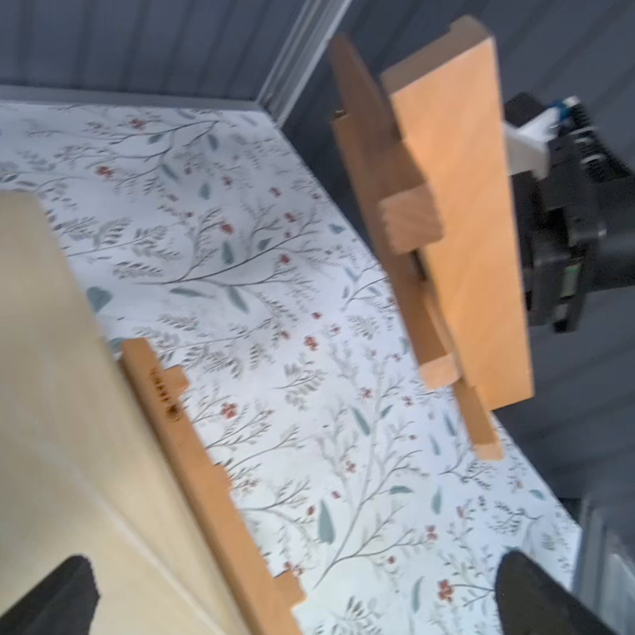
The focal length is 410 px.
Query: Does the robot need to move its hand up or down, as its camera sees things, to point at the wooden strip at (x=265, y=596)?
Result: down
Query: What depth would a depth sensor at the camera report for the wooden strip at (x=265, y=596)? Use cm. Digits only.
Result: 21.9
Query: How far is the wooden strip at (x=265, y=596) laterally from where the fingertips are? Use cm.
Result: left by 1.4
